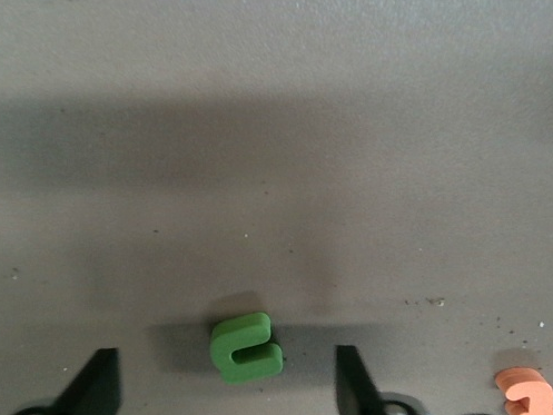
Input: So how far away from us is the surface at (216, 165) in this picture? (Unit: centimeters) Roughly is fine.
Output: 14cm from the camera.
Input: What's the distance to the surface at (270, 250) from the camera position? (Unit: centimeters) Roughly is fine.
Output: Its depth is about 15cm.
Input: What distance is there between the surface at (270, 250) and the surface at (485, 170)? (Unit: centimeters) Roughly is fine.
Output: I get 8cm.
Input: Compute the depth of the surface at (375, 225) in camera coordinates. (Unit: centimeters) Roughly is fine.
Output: Depth: 15cm.
